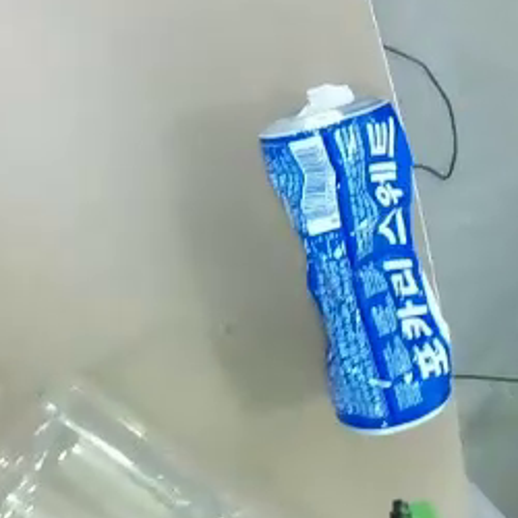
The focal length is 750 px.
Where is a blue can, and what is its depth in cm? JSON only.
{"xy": [359, 264], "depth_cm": 27.0}
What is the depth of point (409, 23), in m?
1.13
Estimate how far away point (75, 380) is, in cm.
31.6
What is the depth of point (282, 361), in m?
0.32
